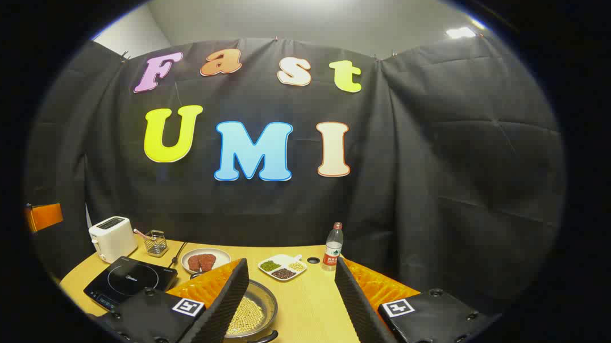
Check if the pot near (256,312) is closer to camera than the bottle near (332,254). Yes
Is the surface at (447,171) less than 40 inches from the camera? Yes
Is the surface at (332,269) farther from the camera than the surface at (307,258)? No
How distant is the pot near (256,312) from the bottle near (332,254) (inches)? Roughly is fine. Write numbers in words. Fourteen inches
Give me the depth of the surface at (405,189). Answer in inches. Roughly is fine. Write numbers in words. Thirty-one inches
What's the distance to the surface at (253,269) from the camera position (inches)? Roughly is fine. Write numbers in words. Twenty-three inches
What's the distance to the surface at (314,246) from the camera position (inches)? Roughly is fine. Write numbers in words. Thirty-two inches
